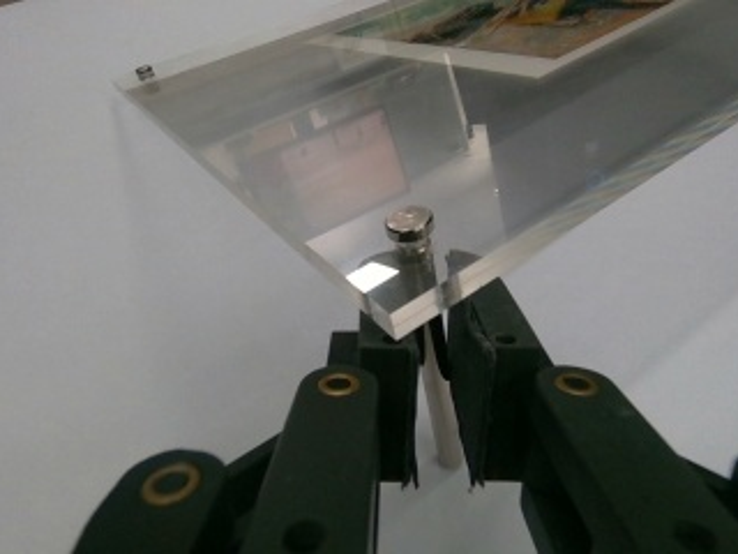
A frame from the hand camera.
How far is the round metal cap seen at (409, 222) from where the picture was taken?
Approximately 75 millimeters.
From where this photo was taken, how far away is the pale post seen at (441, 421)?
Approximately 98 millimeters.
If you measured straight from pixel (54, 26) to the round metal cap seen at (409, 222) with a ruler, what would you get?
Approximately 351 millimeters.
